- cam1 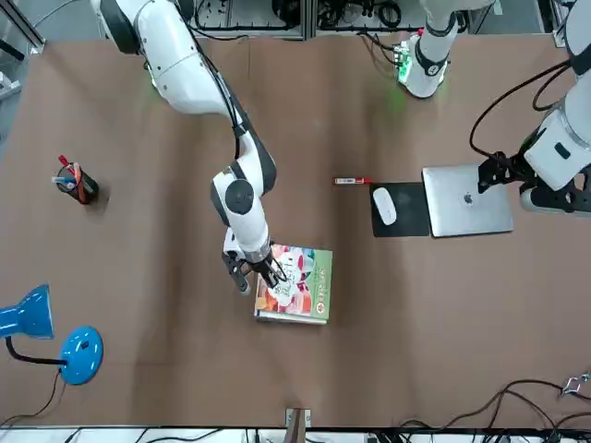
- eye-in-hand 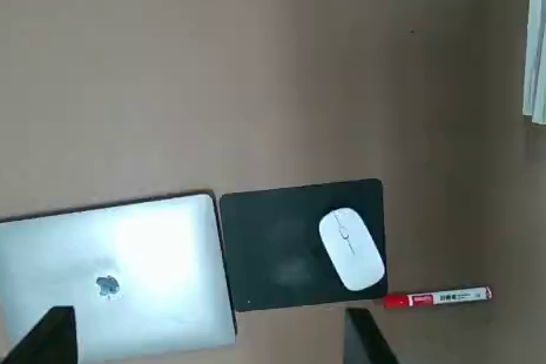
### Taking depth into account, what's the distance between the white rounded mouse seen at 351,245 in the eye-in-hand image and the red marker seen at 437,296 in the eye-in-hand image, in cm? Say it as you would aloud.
fourteen centimetres

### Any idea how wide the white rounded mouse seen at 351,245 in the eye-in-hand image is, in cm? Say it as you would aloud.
six centimetres

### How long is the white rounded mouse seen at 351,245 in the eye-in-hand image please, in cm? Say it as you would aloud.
eleven centimetres

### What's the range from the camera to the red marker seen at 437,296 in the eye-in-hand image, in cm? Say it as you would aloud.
sixty centimetres

